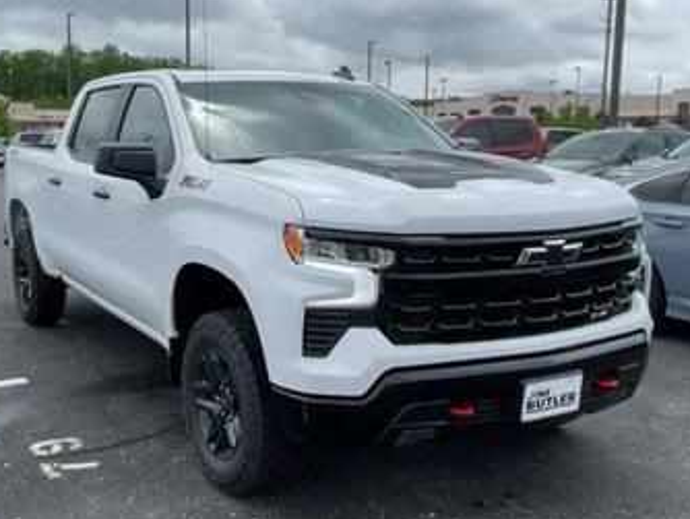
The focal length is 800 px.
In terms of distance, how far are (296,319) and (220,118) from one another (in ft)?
4.90

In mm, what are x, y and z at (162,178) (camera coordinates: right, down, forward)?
(-885, -392, 3789)

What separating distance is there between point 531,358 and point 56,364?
3.45 meters

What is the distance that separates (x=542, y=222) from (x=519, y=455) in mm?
1446

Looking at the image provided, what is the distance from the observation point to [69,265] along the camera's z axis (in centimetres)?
515

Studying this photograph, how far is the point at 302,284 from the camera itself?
284 cm

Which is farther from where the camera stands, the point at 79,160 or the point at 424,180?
the point at 79,160

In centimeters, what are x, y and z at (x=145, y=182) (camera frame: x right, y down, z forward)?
(-96, -37, 377)

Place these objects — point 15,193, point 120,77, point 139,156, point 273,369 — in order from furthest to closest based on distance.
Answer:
point 15,193, point 120,77, point 139,156, point 273,369

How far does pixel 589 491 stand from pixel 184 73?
2.98 meters

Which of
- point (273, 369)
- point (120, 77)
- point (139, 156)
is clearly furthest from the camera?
point (120, 77)

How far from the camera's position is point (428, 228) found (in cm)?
284

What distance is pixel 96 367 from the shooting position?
521 cm

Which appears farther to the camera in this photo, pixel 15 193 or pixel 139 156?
pixel 15 193

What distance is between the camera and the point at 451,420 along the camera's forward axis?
288 centimetres

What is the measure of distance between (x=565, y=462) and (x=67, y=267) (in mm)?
3305

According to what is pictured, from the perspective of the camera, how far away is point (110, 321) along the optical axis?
21.2 ft

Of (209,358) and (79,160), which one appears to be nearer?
(209,358)

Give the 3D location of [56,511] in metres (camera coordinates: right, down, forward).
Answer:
(-1.21, 1.07, 3.22)

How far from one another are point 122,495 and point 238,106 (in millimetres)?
1997

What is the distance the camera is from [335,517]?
130 inches

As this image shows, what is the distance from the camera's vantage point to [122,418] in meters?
4.30

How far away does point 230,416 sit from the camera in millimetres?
3354
